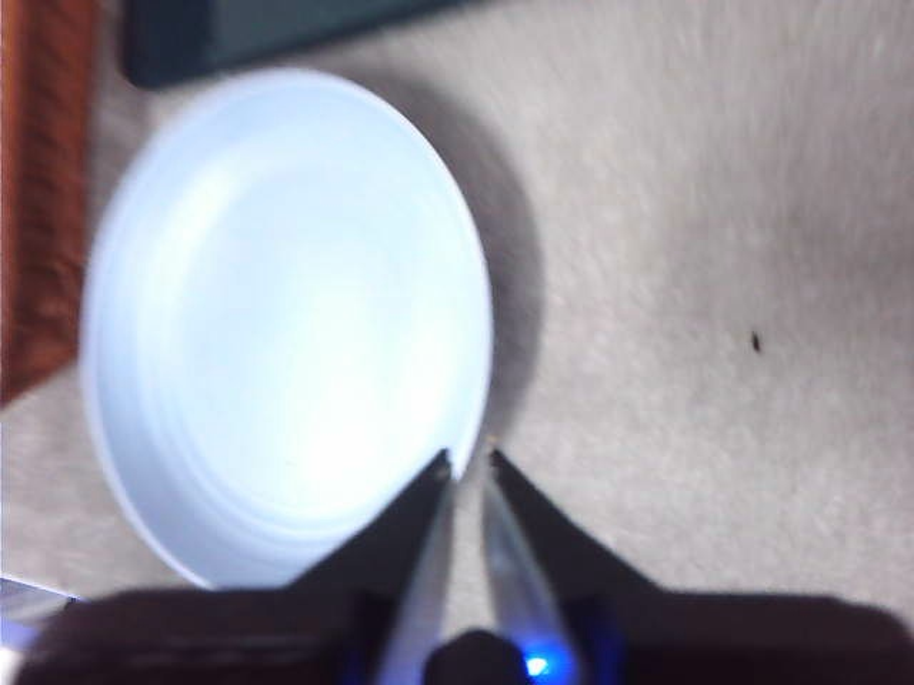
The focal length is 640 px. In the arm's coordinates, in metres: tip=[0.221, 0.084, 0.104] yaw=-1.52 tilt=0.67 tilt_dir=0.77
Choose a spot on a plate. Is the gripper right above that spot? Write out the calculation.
Plate: pixel (287, 306)
Where the gripper would land: (607, 464)
Offset right in the image ≈ -0.129 m
Offset up in the image ≈ 0.059 m
Image right, in the arm's axes = (cos(yaw), sin(yaw)) = (cos(-1.52), sin(-1.52)) = (0.051, -0.999)
Image up, in the arm's axes = (-sin(yaw), cos(yaw)) = (0.999, 0.051)
Move = offset right × image right + offset up × image up = -0.129 × (0.051, -0.999) + 0.059 × (0.999, 0.051) = (0.052, 0.132) m
Target = tip + move = (0.221, 0.084) + (0.052, 0.132) = (0.273, 0.216) m
Length of the move = √(0.052² + 0.132²) = 0.142 m
Lined up (within 0.02 m)? 0.142 ≥ 0.02, so no
